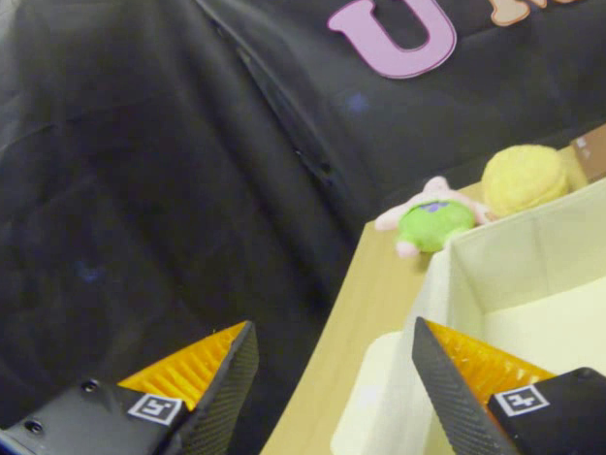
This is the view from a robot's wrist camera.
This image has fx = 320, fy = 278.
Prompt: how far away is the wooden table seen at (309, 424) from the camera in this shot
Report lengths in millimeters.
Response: ~391 mm.

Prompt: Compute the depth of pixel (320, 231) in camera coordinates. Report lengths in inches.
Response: ~38.8 in.

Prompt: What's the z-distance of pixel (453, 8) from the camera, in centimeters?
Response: ~57.3 cm.

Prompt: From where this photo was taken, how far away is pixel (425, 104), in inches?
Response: ~31.4 in.

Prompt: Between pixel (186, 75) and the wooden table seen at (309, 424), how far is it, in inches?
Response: ~37.8 in.

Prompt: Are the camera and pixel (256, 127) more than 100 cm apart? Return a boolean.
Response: False

